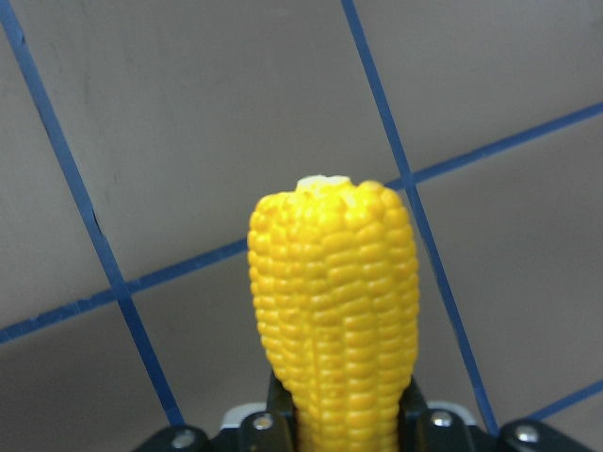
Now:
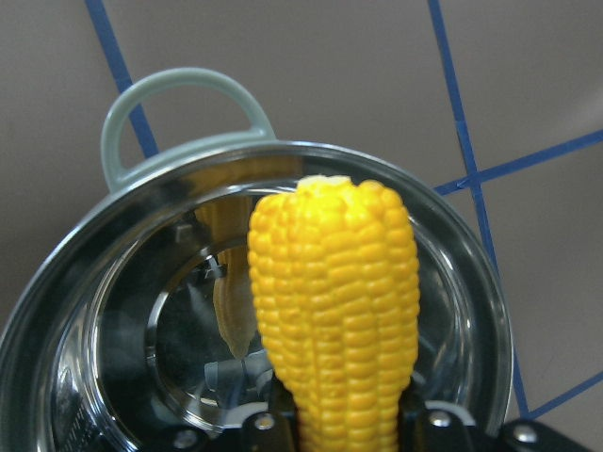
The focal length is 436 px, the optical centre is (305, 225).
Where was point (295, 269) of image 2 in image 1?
moved
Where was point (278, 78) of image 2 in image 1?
hidden
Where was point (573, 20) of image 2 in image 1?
[585, 275]
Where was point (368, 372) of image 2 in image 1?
moved
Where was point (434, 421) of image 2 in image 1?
on the gripper
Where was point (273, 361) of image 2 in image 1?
moved
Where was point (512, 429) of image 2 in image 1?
on the gripper
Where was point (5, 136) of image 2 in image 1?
out of view
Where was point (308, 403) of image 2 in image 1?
moved
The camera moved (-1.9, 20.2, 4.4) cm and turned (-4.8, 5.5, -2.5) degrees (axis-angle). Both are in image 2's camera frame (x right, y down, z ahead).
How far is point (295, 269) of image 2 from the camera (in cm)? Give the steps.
Same point in image 1: it moved, so can't triangulate
Depth ≈ 11.7 cm
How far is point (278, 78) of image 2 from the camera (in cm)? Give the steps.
Same point in image 1: hidden, so can't triangulate
Depth ≈ 30.9 cm
